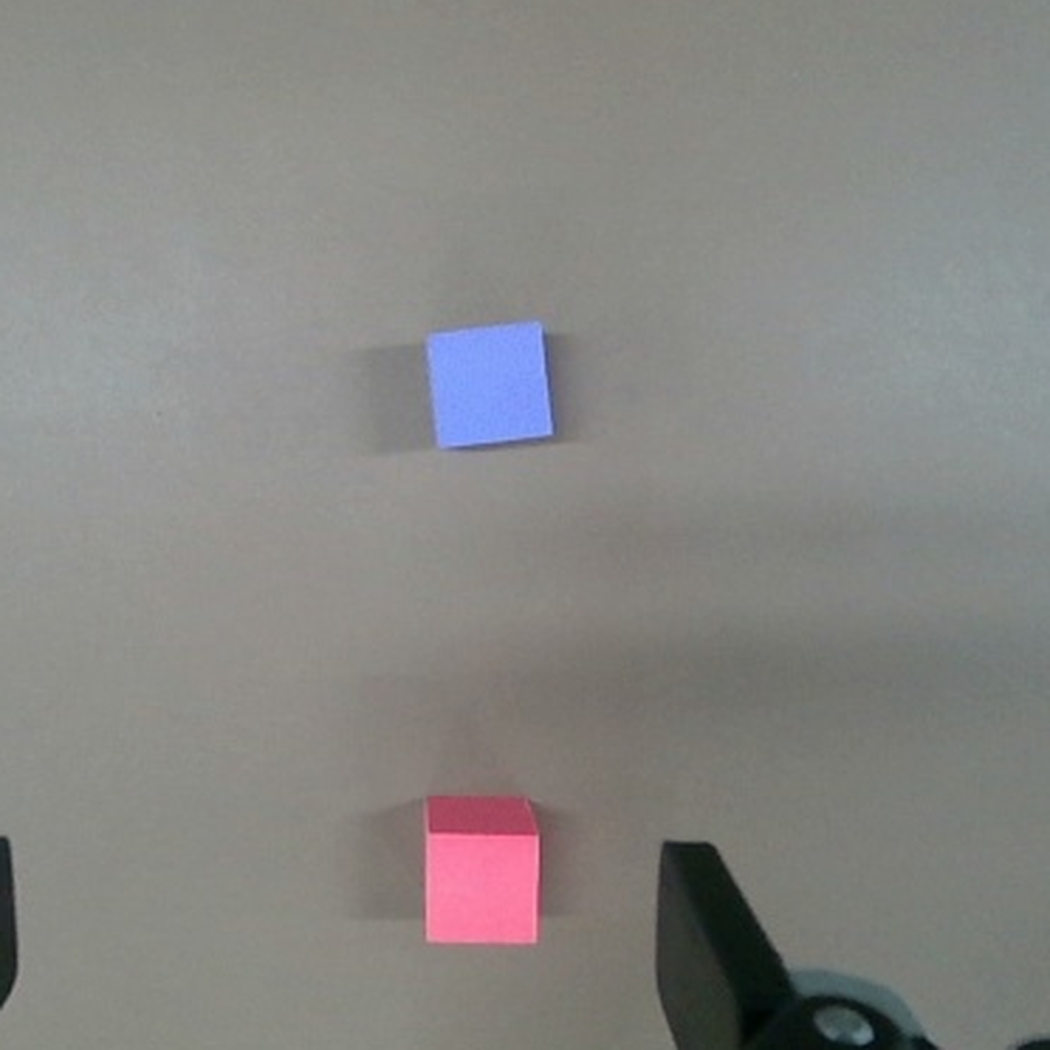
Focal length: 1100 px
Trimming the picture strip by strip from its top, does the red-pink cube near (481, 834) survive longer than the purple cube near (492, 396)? yes
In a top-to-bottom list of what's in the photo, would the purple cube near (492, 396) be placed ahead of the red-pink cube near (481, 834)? yes
